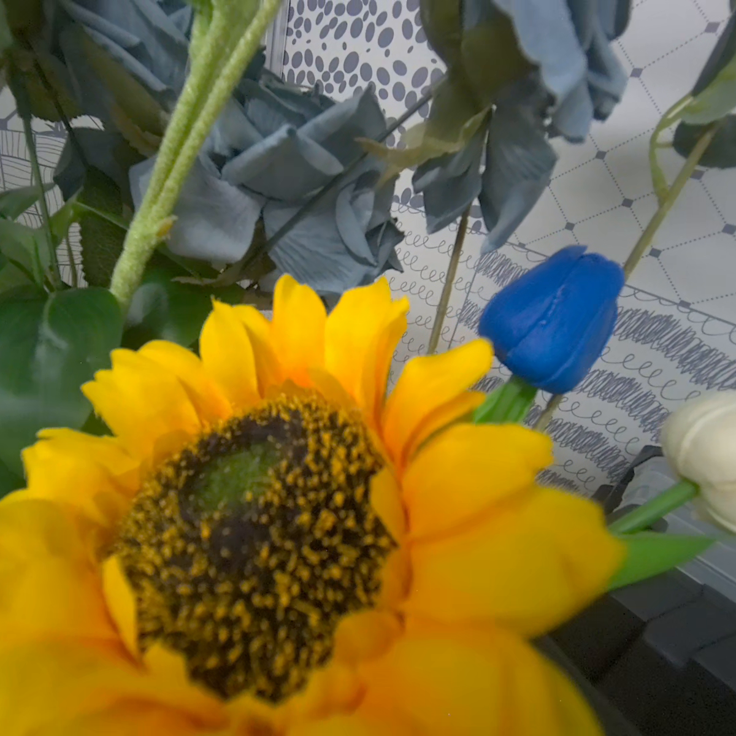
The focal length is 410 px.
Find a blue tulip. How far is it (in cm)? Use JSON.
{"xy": [548, 320], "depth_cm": 11.9}
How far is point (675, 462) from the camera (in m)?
0.117
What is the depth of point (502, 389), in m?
0.136
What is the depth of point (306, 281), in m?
0.158
